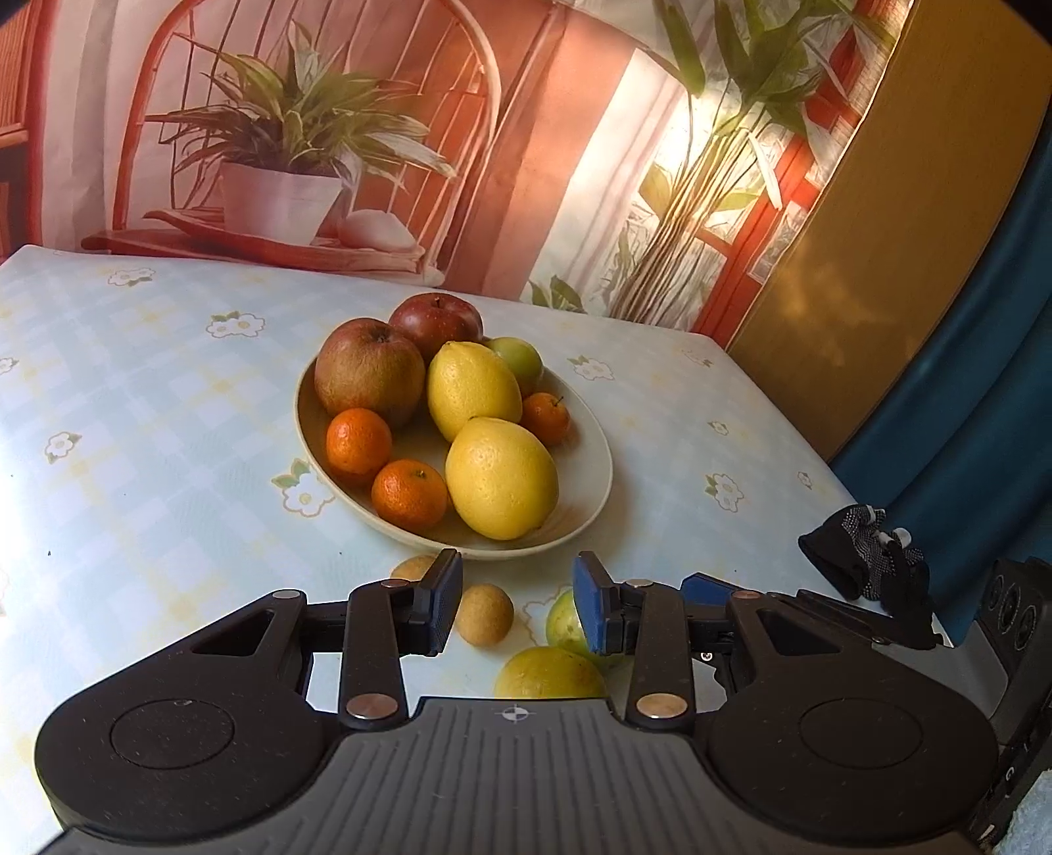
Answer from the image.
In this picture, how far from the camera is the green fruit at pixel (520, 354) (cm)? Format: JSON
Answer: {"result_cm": 32.2}
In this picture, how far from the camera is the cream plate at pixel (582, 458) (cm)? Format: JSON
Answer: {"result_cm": 31.9}
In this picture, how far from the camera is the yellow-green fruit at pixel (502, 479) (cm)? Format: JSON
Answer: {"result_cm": 22.6}
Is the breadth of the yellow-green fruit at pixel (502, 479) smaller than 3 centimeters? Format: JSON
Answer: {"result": false}
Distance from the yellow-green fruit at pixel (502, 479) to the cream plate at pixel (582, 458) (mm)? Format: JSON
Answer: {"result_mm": 106}
